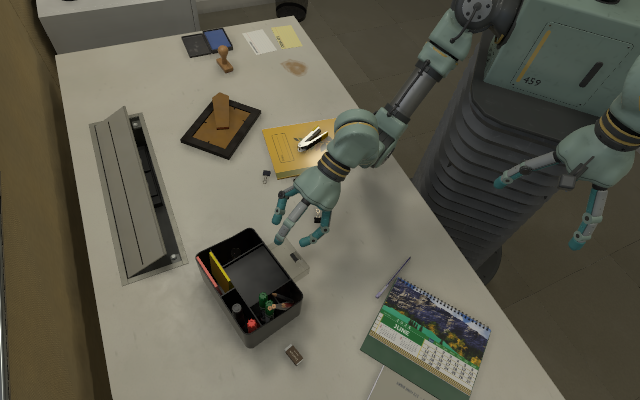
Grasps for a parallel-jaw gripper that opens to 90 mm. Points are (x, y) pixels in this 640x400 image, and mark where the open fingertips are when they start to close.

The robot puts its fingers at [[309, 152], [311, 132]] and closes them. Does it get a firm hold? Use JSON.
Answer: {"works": false, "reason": "finger_hits_object"}

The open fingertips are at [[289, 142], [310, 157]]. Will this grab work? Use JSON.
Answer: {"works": false, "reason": "off_balance"}

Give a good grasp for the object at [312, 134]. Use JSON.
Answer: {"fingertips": [[301, 135], [322, 146]]}

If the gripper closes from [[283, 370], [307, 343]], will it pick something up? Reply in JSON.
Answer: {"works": true}

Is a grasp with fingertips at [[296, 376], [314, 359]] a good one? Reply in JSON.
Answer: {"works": false, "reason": "misses"}

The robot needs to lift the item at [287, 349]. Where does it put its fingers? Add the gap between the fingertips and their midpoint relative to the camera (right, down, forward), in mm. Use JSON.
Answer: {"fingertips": [[285, 362], [302, 346]], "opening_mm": 45, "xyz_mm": [-52, 308, 783]}

